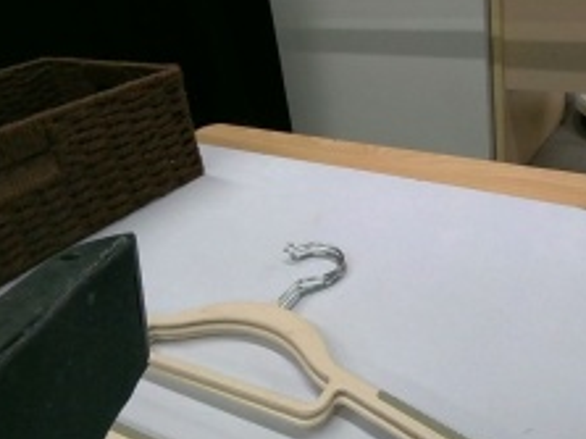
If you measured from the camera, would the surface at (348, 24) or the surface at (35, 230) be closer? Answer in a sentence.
The nearer to the camera, of the surface at (348, 24) and the surface at (35, 230), is the surface at (35, 230).
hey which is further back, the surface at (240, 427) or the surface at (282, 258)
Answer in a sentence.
Of the pair the surface at (240, 427) and the surface at (282, 258), the one farther out is the surface at (282, 258).
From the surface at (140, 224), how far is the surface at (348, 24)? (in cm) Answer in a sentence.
Taking depth into account, the surface at (140, 224) and the surface at (348, 24) are 128.6 centimetres apart.
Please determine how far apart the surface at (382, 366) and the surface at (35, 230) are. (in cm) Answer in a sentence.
Measured point to point, the surface at (382, 366) and the surface at (35, 230) are 33.6 centimetres apart.
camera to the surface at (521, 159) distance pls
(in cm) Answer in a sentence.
The surface at (521, 159) is at a depth of 172.1 centimetres.
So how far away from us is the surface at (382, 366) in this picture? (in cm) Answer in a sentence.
The image puts the surface at (382, 366) at a depth of 33.5 centimetres.
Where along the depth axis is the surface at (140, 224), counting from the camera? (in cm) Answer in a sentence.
As far as I can tell, the surface at (140, 224) is 56.2 centimetres from the camera.
